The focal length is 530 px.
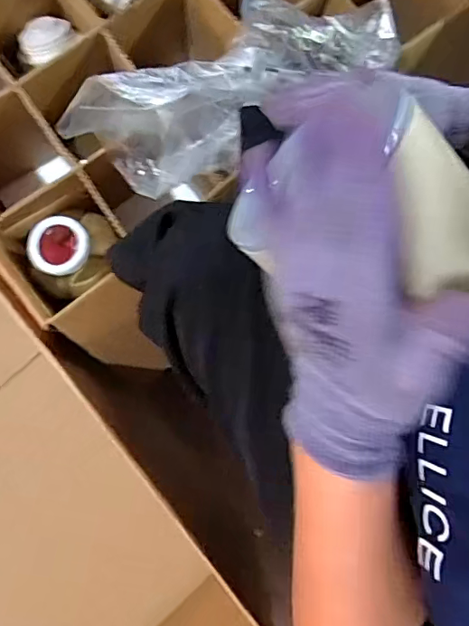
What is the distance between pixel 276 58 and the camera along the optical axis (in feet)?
1.65

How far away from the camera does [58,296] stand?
0.57 metres

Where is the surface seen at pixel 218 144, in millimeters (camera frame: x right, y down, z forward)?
(-16, -165, 489)

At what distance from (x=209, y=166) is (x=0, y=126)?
24.9 cm

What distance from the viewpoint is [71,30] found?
2.029ft

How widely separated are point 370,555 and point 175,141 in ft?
1.25

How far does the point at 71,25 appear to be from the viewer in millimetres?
610

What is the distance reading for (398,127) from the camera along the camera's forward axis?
286 millimetres

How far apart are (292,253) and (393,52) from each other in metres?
0.35

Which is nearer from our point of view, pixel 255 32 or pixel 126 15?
pixel 255 32

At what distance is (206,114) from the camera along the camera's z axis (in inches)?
19.42

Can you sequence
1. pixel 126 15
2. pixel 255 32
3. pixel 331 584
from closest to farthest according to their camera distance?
pixel 331 584 < pixel 255 32 < pixel 126 15

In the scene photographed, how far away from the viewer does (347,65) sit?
0.49 m

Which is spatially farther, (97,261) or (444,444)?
(97,261)

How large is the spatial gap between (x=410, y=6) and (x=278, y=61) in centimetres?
24.2

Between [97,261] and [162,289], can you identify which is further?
[97,261]

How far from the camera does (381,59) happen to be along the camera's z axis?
1.626 feet

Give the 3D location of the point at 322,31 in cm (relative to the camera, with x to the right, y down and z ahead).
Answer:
(8.4, -27.1, 47.2)

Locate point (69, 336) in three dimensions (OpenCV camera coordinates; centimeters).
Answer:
(-16.9, 1.9, 53.4)

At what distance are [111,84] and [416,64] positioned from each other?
0.37 metres

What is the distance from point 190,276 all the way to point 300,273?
18.1cm

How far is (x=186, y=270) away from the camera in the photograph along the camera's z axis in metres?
0.42

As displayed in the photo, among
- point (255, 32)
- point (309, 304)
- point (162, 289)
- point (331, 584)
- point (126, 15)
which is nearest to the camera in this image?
point (309, 304)
